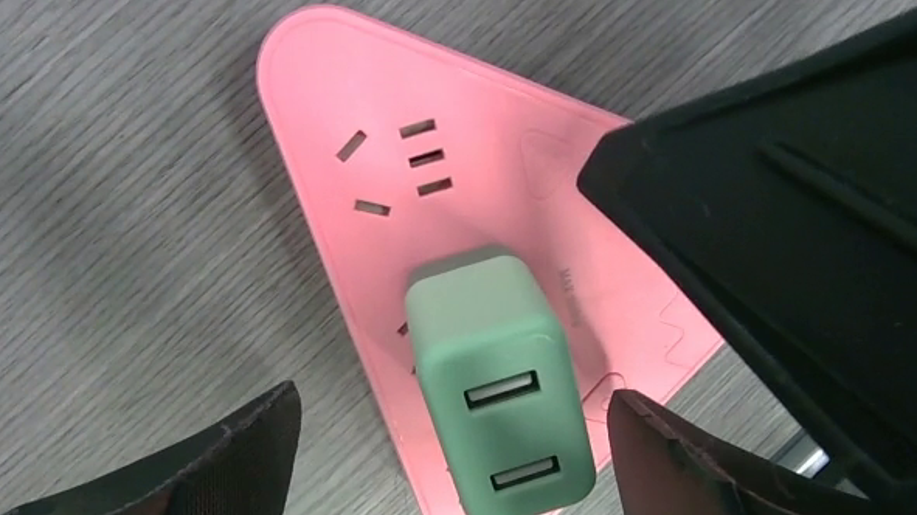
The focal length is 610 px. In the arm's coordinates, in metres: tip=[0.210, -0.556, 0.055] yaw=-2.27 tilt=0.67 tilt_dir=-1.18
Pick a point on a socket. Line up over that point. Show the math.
Socket: pixel (425, 154)
Spot straight below the gripper: (459, 394)
Error right in the image ~ -0.007 m
Error up in the image ~ 0.056 m
Image right, in the arm's axes = (cos(yaw), sin(yaw)) = (cos(-2.27), sin(-2.27)) = (-0.644, -0.765)
Image up, in the arm's axes = (-sin(yaw), cos(yaw)) = (0.765, -0.644)
Move = error right * image right + error up * image up = -0.007 * (-0.644, -0.765) + 0.056 * (0.765, -0.644) = (0.047, -0.031) m
New position = tip + move = (0.210, -0.556) + (0.047, -0.031) = (0.257, -0.587) m
Distance to move = sqrt(0.047**2 + (-0.031)**2) = 0.056 m
Lined up before moving (within 0.02 m)? 0.056 >= 0.02, so no
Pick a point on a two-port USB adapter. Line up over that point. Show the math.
Two-port USB adapter: pixel (491, 343)
Spot straight below the gripper: (459, 394)
Error right in the image ~ -0.002 m
Error up in the image ~ 0.021 m
Image right, in the arm's axes = (cos(yaw), sin(yaw)) = (cos(-2.27), sin(-2.27)) = (-0.644, -0.765)
Image up, in the arm's axes = (-sin(yaw), cos(yaw)) = (0.765, -0.644)
Move = error right * image right + error up * image up = -0.002 * (-0.644, -0.765) + 0.021 * (0.765, -0.644) = (0.017, -0.012) m
New position = tip + move = (0.210, -0.556) + (0.017, -0.012) = (0.227, -0.568) m
Distance to move = sqrt(0.017**2 + (-0.012)**2) = 0.021 m
Lined up before moving (within 0.02 m)? 0.021 >= 0.02, so no
